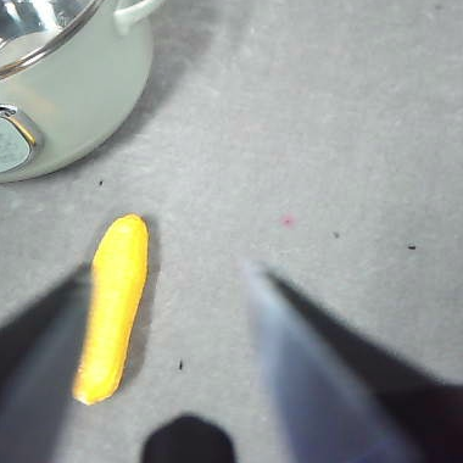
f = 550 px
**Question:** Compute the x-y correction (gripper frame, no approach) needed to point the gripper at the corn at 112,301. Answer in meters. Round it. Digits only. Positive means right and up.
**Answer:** -0.05, -0.15

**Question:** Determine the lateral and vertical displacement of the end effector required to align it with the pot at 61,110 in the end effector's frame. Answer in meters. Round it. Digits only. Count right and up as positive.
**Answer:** -0.09, -0.03

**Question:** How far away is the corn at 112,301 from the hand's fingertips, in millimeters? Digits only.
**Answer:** 254

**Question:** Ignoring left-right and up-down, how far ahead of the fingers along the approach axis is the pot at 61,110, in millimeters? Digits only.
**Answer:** 273

